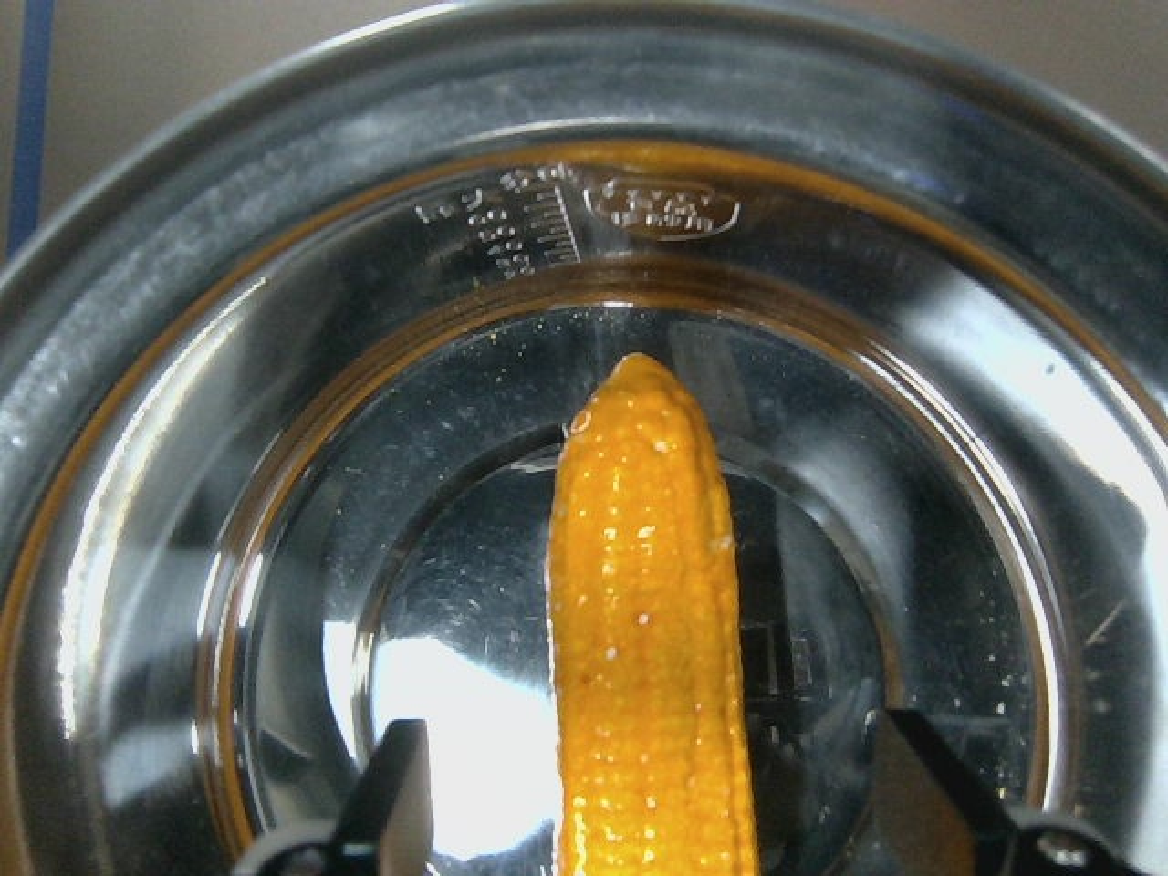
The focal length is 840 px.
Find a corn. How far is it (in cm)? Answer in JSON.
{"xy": [643, 579], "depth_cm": 16.1}
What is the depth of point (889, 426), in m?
0.190
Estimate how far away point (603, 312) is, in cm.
20.2
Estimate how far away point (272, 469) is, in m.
0.185
